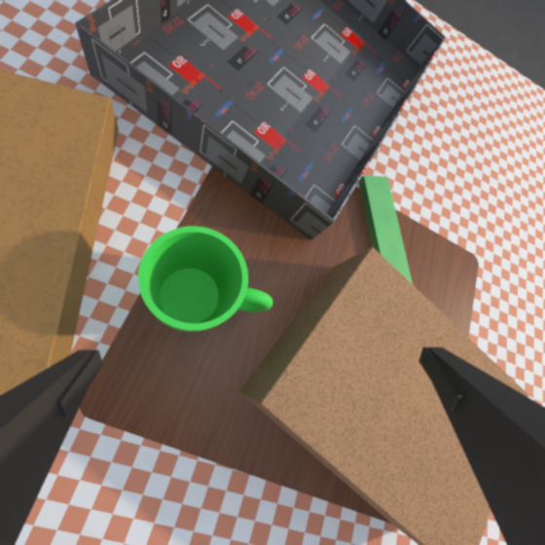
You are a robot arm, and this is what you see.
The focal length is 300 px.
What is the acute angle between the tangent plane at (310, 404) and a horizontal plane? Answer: 0°
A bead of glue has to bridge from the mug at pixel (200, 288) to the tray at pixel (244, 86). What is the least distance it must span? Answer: 8.9cm
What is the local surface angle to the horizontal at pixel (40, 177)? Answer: 0°
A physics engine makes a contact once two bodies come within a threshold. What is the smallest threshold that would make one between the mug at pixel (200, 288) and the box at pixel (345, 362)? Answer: 3.2cm
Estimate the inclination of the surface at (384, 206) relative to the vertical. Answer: 90°
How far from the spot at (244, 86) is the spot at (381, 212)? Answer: 21.8cm
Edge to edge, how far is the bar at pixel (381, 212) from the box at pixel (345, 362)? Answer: 2.0cm
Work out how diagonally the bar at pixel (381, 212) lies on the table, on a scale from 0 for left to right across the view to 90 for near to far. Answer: 82°
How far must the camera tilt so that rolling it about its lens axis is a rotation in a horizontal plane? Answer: 23°
